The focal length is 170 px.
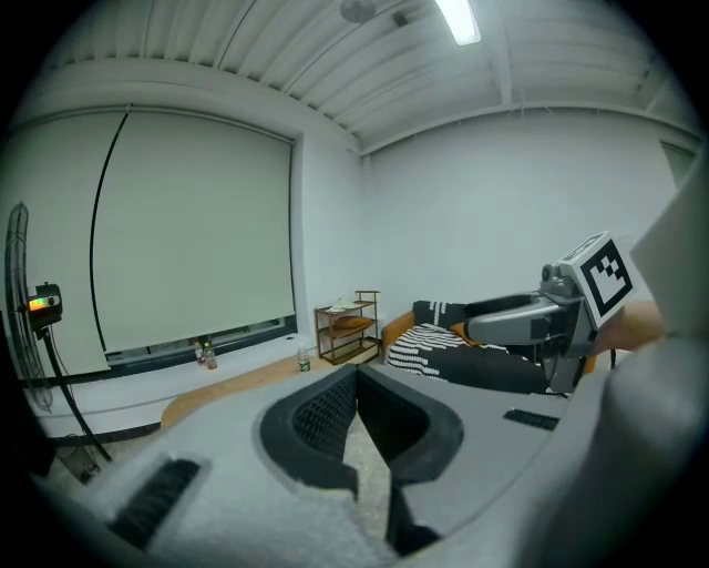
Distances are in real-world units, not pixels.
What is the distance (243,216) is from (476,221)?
2316 millimetres

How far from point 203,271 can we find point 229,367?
2.630 ft

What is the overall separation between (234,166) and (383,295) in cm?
226.9

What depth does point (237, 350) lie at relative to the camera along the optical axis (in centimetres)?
135.0

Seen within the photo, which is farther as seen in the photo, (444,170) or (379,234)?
(379,234)

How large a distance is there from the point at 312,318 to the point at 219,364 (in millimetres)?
947

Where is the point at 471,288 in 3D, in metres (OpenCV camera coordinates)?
(1.233, 0.047, 1.612)

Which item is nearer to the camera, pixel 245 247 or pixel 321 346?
pixel 245 247

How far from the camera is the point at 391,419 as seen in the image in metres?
0.069

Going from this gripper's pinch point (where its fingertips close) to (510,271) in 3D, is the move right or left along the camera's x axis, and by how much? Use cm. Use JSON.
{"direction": "right", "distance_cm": 153.0}

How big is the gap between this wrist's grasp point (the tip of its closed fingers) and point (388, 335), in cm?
150.6

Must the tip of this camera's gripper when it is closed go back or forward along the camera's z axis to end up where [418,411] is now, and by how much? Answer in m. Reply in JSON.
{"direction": "back", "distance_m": 0.052}

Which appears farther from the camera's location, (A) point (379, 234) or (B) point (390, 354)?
(A) point (379, 234)

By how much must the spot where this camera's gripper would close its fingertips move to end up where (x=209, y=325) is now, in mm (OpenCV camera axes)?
(-1230, 286, 994)

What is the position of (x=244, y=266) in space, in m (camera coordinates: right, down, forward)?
(-1.017, -0.161, 1.336)

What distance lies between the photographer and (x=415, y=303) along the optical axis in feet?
6.470

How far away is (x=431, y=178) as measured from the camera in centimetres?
172.0

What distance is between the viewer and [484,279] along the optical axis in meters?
1.514

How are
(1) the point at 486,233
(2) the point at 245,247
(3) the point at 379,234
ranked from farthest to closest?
1. (3) the point at 379,234
2. (1) the point at 486,233
3. (2) the point at 245,247

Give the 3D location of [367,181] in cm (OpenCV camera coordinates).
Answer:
(14.4, -152.3, 223.8)

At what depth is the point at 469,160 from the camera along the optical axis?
4.635ft

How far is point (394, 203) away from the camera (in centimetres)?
205.9

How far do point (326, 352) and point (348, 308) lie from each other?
0.592m

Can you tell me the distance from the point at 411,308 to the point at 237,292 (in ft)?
6.337

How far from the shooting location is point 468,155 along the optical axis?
1.406 metres

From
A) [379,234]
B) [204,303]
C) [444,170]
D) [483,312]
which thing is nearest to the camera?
[483,312]

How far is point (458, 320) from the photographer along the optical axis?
1627mm
